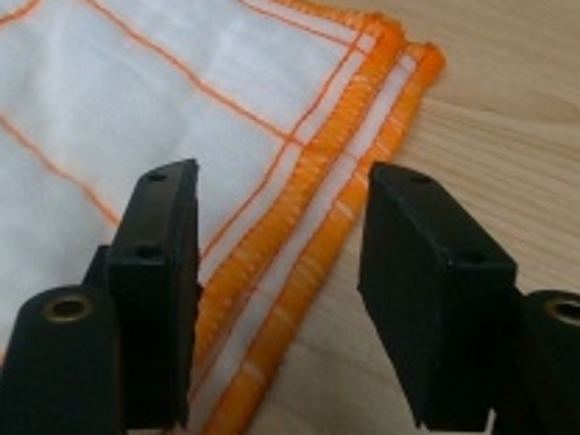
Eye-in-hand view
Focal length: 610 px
How far into the scene is the cloth at (51, 90), counting from the camera (millimetres)? Just the number. 145
Estimate the distance between the camera and the surface at (51, 310). Answer in millimetres. Just the number. 67
Would you say the surface at (573, 341) or the surface at (542, 249) is farther from the camera? surface at (542, 249)
how far away is the surface at (347, 266) from the camera in this shot
Answer in millimetres. Just the number. 144
the depth at the surface at (140, 43) (millimetres)? Just the number. 154
Tell me the distance between the cloth at (51, 90) and the surface at (573, 341). Answer in millimetres. Just the number. 126
